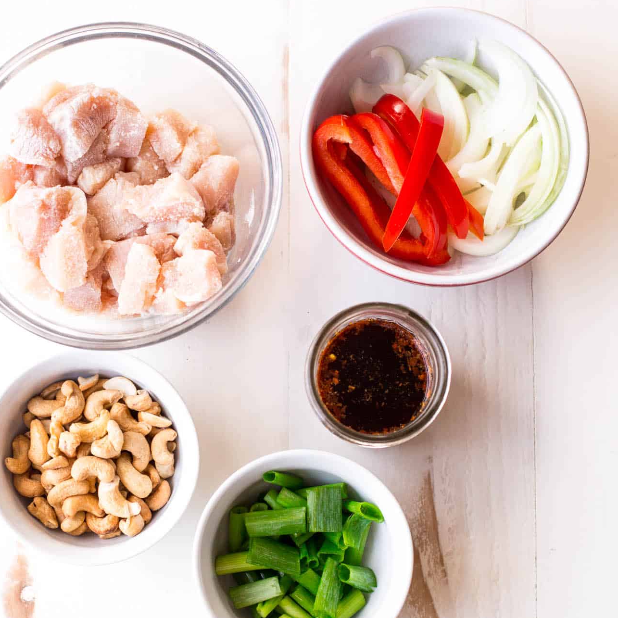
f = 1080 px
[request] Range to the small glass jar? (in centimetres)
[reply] 54.8
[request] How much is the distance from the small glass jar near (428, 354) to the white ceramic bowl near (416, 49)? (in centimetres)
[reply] 15.1
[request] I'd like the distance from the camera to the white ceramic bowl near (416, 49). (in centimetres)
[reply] 53.4
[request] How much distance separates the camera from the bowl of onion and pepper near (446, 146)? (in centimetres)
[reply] 53.5
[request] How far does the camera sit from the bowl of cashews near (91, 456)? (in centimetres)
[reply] 53.9
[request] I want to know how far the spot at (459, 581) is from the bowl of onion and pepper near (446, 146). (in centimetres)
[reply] 22.5
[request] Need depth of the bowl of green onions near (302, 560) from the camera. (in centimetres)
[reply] 54.0
